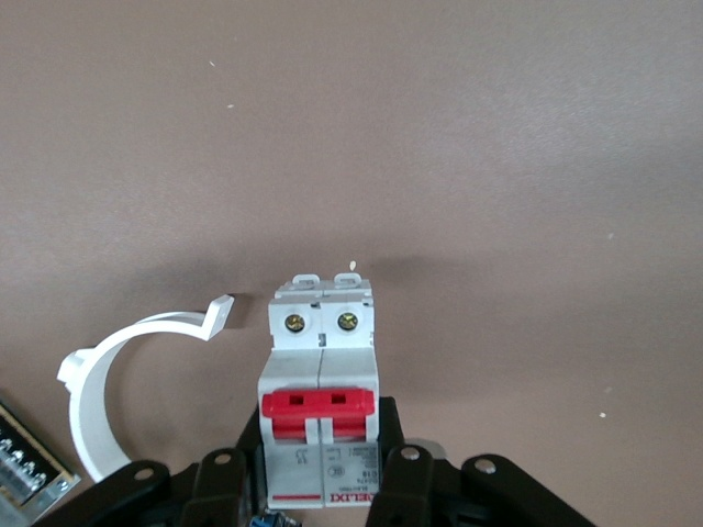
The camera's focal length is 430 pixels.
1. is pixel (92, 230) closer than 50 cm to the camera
Yes
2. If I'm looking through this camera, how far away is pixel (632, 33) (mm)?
202 mm
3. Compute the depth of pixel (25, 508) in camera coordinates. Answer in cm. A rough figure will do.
25 cm
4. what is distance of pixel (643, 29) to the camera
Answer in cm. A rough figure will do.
20 cm
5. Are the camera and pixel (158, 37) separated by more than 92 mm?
Yes
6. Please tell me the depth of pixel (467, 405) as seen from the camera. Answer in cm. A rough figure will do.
24 cm
